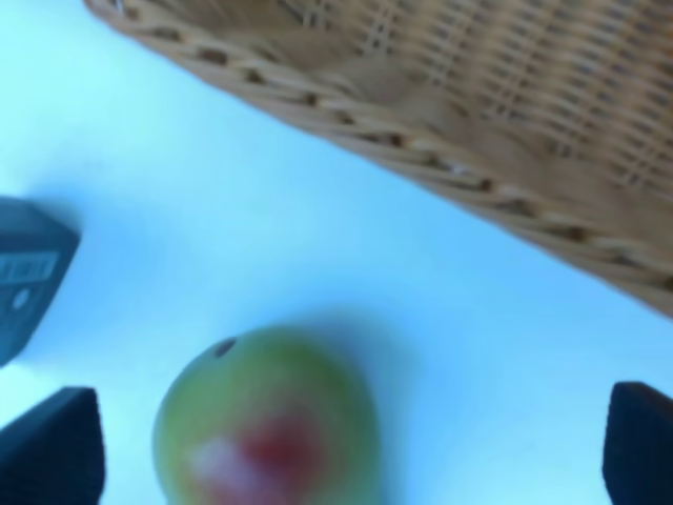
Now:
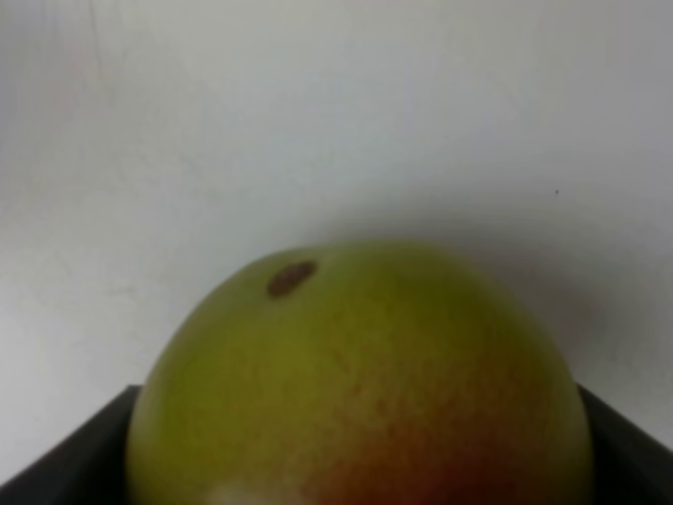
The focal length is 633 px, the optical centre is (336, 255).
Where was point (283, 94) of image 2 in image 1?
[246, 252]
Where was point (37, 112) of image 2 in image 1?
[113, 271]
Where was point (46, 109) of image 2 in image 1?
[118, 269]
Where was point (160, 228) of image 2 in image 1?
[181, 331]
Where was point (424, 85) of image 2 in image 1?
[320, 243]
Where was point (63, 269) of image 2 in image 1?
[127, 359]
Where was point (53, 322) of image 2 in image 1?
[120, 391]
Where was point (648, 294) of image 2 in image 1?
[455, 349]
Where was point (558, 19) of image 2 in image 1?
[385, 205]
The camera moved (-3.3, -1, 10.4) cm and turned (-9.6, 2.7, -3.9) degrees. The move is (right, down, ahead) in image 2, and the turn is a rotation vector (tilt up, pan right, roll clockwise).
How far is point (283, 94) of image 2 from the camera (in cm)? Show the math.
Match in image 1: (246, 252)
Lens distortion: small
Without the rotation = (246, 252) rotated by (9.6, -2.7, 3.9) degrees = (218, 137)
Parallax in x = 218 − 283 = -65 px
Pixels from centre = 218 − 336 = -118 px
Depth = (focal length × move right − pixels from centre × move ahead) ÷ parallax = (633 × (-3.3) − (-118) × 10.4) ÷ (-65) = (-2088.9 − (-1227.2)) ÷ (-65) = -861.7 ÷ (-65) = 13.3 cm
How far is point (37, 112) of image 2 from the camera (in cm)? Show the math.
Match in image 1: (113, 271)
Lens distortion: small
Without the rotation = (113, 271) rotated by (9.6, -2.7, 3.9) degrees = (79, 147)
Parallax in x = 79 − 37 = 42 px
Pixels from centre = 79 − 336 = -257 px
Depth = (focal length × move right − pixels from centre × move ahead) ÷ parallax = (633 × (-3.3) − (-257) × 10.4) ÷ 42 = (-2088.9 − (-2672.8)) ÷ 42 = 583.9 ÷ 42 = 13.9 cm
